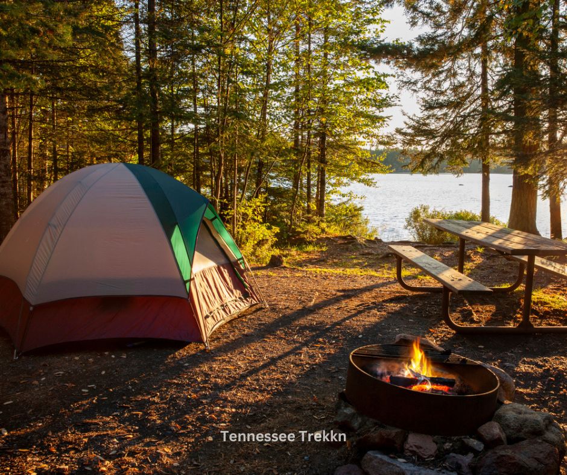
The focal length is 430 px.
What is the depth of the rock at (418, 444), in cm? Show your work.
Edge pixels: (403, 446), (437, 446)
Real size ≈ 21.1 cm
Apparent size = 437 - 403 = 34 px
Depth = focal length * real size / apparent size = 430 * 21.1 / 34 = 266.9 cm
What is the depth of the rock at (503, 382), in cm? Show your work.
Edge pixels: (488, 364), (505, 403)
Real size ≈ 36.0 cm
Apparent size = sqrt((505 - 488)^2 + (403 - 364)^2) = 43 px
Depth = focal length * real size / apparent size = 430 * 36.0 / 43 = 360.0 cm
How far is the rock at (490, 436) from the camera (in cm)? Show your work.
Edge pixels: (484, 423), (498, 445)
Real size ≈ 16.7 cm
Apparent size = sqrt((498 - 484)^2 + (445 - 423)^2) = 26 px
Depth = focal length * real size / apparent size = 430 * 16.7 / 26 = 276.2 cm
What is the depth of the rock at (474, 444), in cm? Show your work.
Edge pixels: (461, 437), (483, 449)
Real size ≈ 15.7 cm
Apparent size = sqrt((483 - 461)^2 + (449 - 437)^2) = 25 px
Depth = focal length * real size / apparent size = 430 * 15.7 / 25 = 270.0 cm
